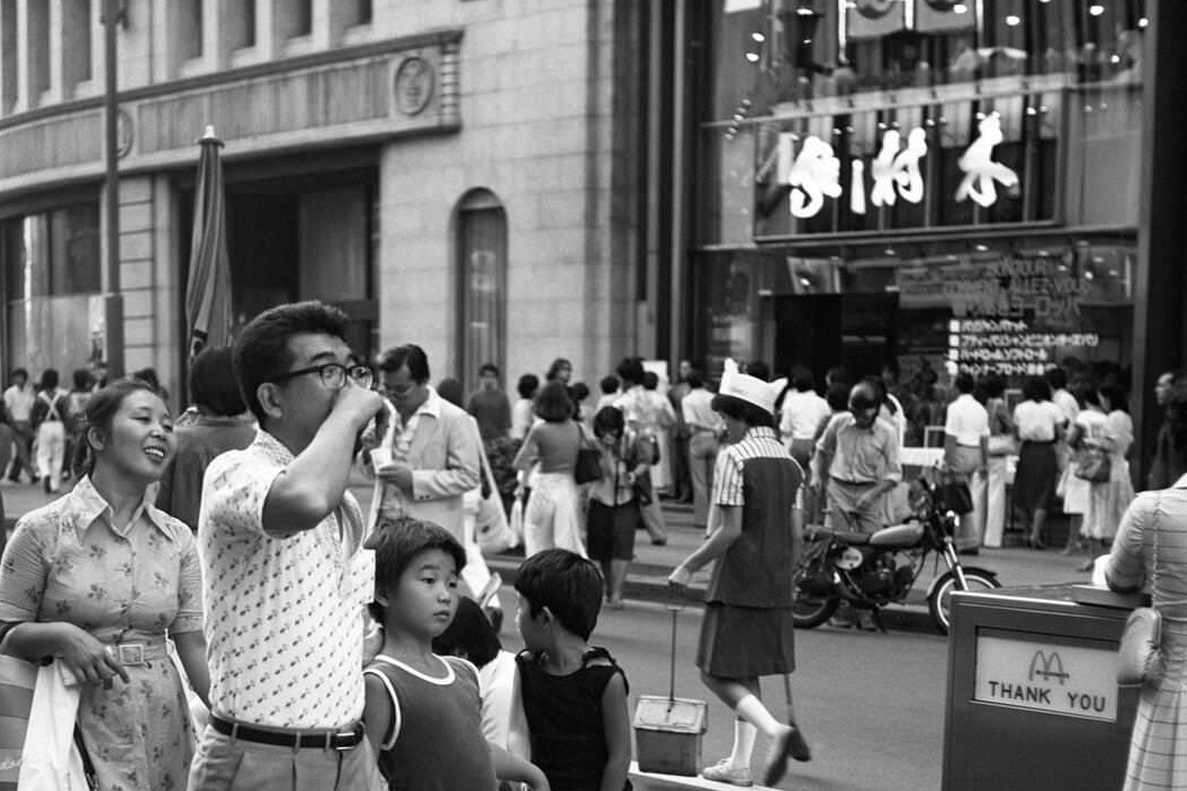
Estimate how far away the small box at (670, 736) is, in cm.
843.8
